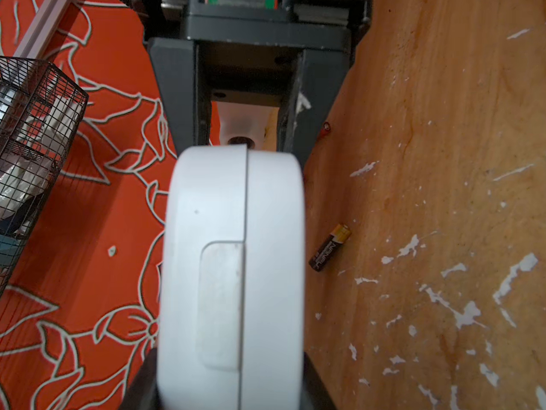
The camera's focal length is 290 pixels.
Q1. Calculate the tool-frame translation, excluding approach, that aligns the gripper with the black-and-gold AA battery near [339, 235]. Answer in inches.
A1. 3.6 right, then 2.1 down

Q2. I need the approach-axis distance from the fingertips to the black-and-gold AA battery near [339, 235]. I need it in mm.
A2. 158

